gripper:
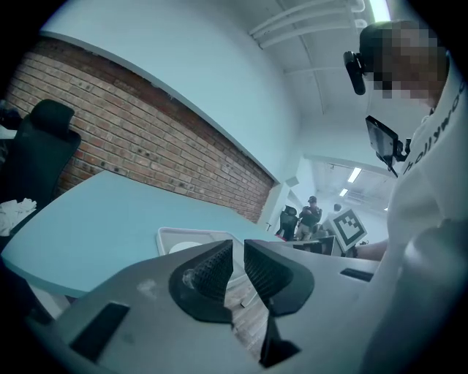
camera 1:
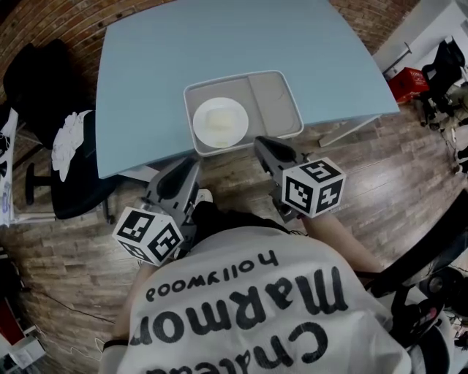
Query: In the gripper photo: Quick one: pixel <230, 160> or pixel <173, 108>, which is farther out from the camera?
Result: Pixel <230, 160>
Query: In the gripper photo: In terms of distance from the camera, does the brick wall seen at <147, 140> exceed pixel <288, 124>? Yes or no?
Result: No
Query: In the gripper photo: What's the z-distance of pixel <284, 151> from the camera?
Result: 176.1 cm
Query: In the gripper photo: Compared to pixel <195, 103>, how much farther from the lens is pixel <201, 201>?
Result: 36.6 cm
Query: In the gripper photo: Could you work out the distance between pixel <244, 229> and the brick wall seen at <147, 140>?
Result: 94.4 cm
